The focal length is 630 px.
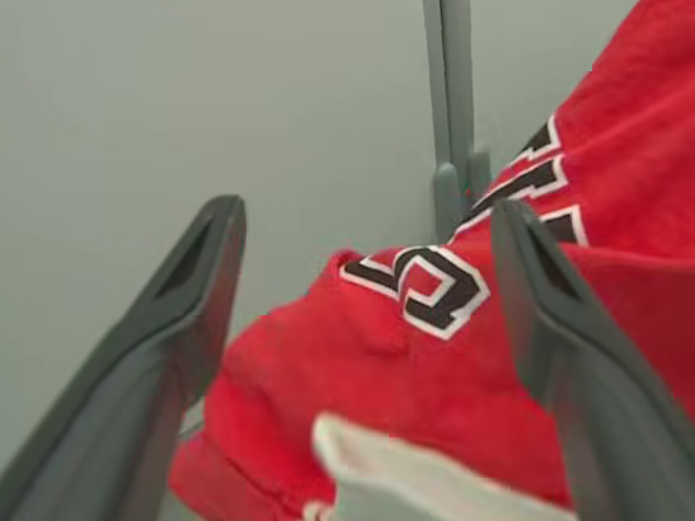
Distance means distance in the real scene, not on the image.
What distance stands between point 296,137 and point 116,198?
0.203m

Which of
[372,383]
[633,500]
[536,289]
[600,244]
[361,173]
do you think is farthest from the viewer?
[361,173]

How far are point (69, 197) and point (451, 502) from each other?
47.9cm

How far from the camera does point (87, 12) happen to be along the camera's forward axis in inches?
18.98

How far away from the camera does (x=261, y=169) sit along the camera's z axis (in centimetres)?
65.5

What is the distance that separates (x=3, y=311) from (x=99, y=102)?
200 mm

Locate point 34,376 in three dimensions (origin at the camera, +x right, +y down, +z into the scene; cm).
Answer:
(-28.7, 10.6, 58.2)

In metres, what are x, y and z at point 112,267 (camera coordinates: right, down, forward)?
(-0.221, 0.006, 0.590)

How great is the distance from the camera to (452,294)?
16.6cm

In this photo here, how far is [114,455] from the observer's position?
68 mm

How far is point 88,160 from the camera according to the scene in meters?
0.534

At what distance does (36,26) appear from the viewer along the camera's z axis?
46.3 cm

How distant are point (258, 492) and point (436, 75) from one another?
672 mm

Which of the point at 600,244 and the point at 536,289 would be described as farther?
the point at 600,244

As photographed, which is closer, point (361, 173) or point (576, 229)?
point (576, 229)

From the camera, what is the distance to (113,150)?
0.545 m

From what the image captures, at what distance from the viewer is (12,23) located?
452 mm

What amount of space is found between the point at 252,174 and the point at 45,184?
0.677 ft

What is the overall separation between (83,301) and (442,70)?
19.82 inches

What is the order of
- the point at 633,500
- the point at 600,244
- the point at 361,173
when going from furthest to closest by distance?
the point at 361,173 > the point at 600,244 > the point at 633,500

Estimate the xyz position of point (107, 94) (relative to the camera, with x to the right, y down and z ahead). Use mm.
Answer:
(-207, -143, 521)

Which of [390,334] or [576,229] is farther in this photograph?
[390,334]

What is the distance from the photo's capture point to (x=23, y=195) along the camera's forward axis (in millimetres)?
510
